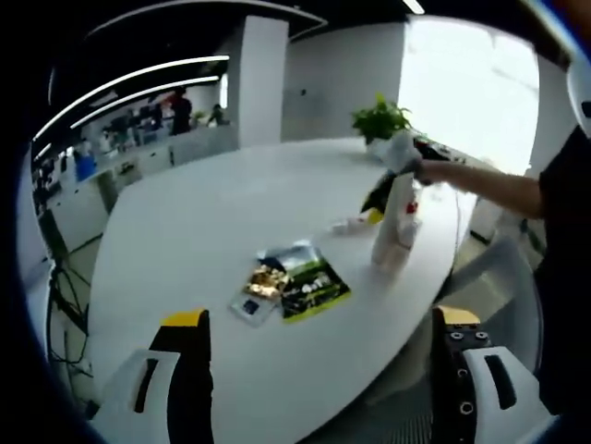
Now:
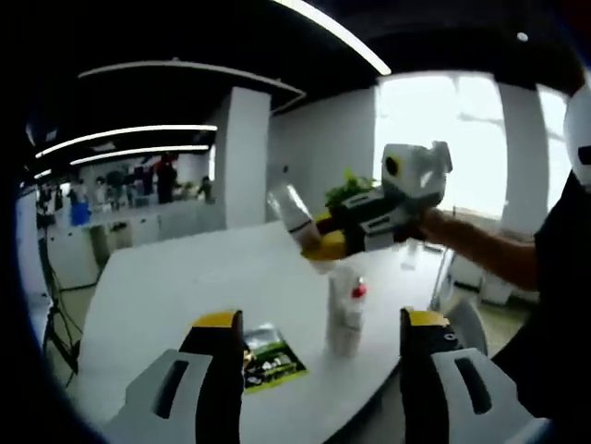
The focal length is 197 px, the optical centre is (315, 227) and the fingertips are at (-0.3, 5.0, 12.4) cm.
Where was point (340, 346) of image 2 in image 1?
[387, 265]
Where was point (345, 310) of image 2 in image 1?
[399, 226]
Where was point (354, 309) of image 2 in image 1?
[407, 226]
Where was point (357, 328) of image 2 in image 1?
[409, 247]
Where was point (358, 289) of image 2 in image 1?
[412, 204]
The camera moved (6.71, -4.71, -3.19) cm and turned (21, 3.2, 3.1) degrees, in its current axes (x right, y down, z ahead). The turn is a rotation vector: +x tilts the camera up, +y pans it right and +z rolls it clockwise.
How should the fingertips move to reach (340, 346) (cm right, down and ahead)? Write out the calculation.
In image 1: (387, 265)
Lens distortion: significant, but it mostly cancels in the depth
Corrected for the turn = (387, 265) rotated by (-21, -3.2, -3.1) degrees = (389, 343)
Disparity in x = 389 - 340 = 49 px
Pixels from centre = 389 - 315 = 74 px
Depth = (focal length * move right - pixels from centre * move ahead) / disparity = (197 * 6.71 - 74 * (-3.19)) / 49 = (1321.87 - (-236.06)) / 49 = 1557.93 / 49 = 31.8 cm
Right of the camera ~ 4.7 cm
Down from the camera ~ 22.3 cm
From the fingertips = (right, down, depth) - fingertips = (4.7, 22.3, 31.8) - (-0.3, 5.0, 12.4) = (5.0, 17.3, 19.4) cm
Between the fingers? no
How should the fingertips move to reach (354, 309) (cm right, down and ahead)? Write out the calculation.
In image 1: (407, 226)
Lens distortion: too large to triangulate
Depth by eye ~ 30.3 cm
Right of the camera ~ 6.5 cm
Down from the camera ~ 13.6 cm
From the fingertips = (right, down, depth) - fingertips = (6.5, 13.6, 30.3) - (-0.3, 5.0, 12.4) = (6.8, 8.6, 17.9) cm
Between the fingers? no
